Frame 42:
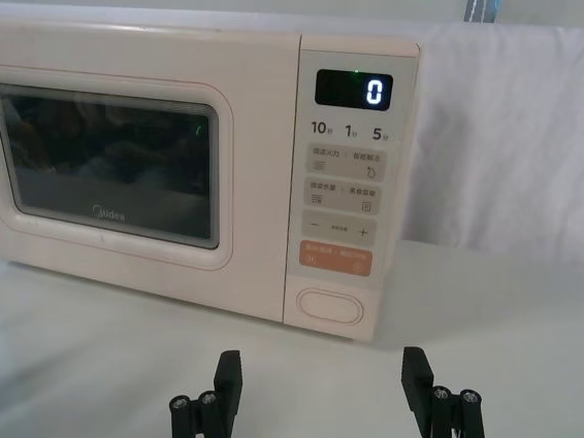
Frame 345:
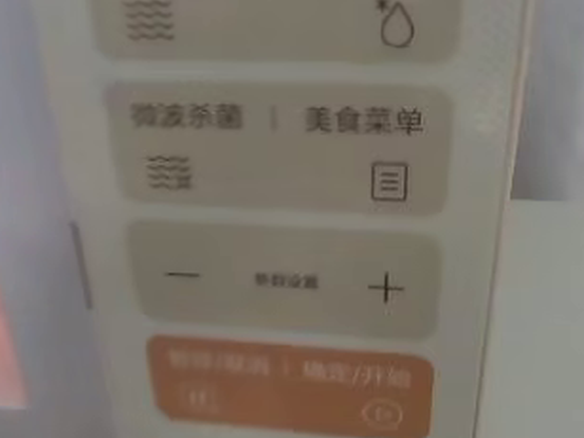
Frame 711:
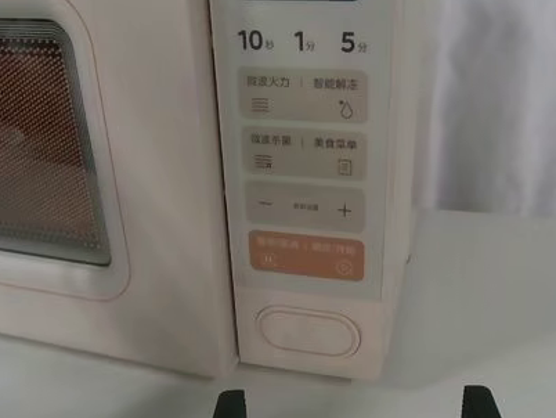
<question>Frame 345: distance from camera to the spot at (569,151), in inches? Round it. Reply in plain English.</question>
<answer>19 inches.</answer>
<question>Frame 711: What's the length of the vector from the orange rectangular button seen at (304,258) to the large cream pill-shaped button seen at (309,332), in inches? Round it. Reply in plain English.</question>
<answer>I'd say 2 inches.</answer>
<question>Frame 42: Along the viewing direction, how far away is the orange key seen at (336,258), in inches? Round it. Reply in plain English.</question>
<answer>13 inches, roughly.</answer>
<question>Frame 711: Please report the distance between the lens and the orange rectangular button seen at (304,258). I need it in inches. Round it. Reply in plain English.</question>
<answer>The orange rectangular button seen at (304,258) sits about 11 inches away.</answer>
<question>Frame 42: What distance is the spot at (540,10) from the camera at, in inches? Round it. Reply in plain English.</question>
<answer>I'd estimate 25 inches.</answer>
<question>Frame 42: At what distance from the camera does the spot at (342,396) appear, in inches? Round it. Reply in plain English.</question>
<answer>Close to 12 inches.</answer>
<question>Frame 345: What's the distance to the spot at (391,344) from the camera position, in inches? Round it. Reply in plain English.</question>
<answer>Somewhere near 6 inches.</answer>
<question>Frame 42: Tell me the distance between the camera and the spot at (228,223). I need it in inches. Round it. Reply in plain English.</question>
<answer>Roughly 14 inches.</answer>
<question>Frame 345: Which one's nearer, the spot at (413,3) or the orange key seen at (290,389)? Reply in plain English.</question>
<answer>the spot at (413,3)</answer>
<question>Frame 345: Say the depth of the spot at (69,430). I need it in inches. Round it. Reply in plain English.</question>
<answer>Its depth is about 8 inches.</answer>
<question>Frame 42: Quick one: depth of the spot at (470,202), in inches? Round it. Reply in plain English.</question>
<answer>25 inches, roughly.</answer>
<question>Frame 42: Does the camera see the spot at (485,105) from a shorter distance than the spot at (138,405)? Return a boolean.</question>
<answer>False</answer>
